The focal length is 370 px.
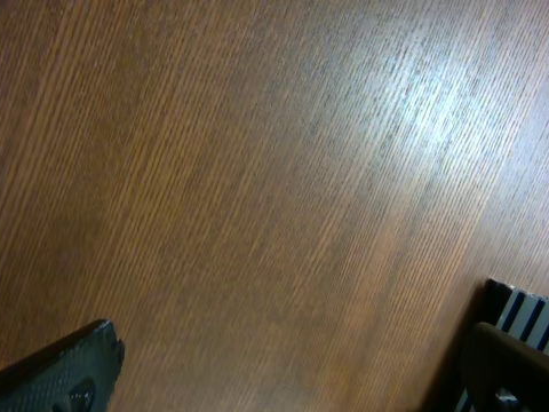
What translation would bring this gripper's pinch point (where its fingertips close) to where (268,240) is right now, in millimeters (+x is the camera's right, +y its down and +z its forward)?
(-7, -14, 124)

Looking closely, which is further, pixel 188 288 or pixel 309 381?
pixel 309 381

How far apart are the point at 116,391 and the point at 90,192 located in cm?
11.8

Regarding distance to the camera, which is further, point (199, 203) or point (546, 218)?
point (546, 218)

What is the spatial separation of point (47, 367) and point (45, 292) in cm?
15.2

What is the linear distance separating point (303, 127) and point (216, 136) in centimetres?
4.9

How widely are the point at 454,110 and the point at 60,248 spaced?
0.24m

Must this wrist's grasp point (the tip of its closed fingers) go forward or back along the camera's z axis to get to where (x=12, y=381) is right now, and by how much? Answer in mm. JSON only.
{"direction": "back", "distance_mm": 31}

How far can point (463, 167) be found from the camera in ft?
0.78

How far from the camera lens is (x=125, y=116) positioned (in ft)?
0.62

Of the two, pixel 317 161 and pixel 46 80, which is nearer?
pixel 46 80

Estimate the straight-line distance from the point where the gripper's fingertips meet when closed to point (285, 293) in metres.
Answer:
0.14

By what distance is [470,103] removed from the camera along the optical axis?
22.8 centimetres

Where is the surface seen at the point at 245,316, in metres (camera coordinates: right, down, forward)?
(-0.017, 0.067, 0.226)

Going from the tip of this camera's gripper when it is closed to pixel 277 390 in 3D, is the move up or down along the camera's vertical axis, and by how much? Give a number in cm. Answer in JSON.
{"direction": "down", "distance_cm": 8.6}

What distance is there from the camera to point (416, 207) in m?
0.24

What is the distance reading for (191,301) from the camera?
217 mm

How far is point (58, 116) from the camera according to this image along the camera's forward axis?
183 millimetres

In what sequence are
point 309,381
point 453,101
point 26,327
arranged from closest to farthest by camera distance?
point 26,327
point 453,101
point 309,381

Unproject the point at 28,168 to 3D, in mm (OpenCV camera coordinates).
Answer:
(-120, -18, 185)

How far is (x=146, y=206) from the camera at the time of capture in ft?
0.66

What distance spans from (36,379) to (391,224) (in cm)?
20.5

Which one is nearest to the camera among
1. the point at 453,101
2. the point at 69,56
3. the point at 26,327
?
the point at 69,56

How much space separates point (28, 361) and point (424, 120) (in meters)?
0.22

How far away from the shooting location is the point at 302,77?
203 mm

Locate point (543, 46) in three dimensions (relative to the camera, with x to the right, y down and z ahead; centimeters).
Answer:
(17.5, -10.4, 23.1)

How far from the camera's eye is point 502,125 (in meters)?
0.24
